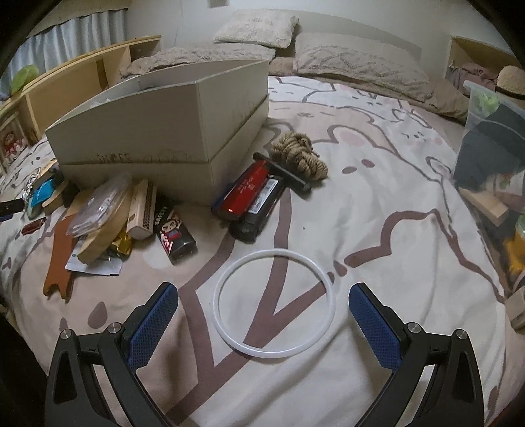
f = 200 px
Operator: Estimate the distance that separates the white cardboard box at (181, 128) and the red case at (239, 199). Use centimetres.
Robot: 7.9 cm
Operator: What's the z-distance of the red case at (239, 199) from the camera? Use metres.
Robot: 0.176 m
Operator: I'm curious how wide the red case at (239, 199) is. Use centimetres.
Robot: 2.2 cm
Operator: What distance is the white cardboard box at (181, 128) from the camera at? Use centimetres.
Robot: 13.3 cm
